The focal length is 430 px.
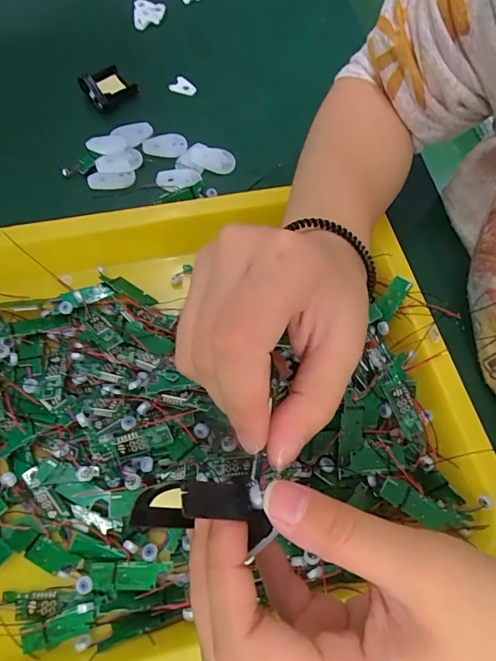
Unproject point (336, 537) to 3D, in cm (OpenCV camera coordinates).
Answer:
(2.7, 6.2, 12.9)

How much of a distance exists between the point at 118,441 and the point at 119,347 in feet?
0.190

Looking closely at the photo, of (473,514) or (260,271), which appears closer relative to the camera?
(260,271)

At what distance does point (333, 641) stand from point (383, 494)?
0.394 ft

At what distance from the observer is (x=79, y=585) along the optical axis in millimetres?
216

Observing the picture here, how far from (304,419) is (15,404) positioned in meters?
0.189

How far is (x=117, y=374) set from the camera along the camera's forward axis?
0.824ft

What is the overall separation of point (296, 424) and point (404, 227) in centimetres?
25.6

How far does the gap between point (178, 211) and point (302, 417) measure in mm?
197

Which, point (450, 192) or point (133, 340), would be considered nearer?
point (133, 340)

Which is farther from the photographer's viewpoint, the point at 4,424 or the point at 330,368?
the point at 4,424

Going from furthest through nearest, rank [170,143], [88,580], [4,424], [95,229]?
[170,143]
[95,229]
[4,424]
[88,580]

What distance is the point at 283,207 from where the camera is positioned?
0.305 m

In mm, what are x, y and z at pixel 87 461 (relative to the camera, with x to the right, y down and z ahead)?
(-89, 72, 238)

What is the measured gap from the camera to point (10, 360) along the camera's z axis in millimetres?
263

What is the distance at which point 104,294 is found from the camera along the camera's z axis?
0.288 meters

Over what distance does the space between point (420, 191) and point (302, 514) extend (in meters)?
0.295

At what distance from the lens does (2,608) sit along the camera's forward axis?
0.218 meters

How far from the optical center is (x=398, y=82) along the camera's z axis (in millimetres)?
261

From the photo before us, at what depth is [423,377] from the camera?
261mm

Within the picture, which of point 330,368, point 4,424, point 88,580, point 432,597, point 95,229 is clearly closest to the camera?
point 432,597

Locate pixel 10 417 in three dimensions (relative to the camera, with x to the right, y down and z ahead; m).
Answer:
(-0.137, 0.050, 0.248)

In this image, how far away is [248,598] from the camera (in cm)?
12.4
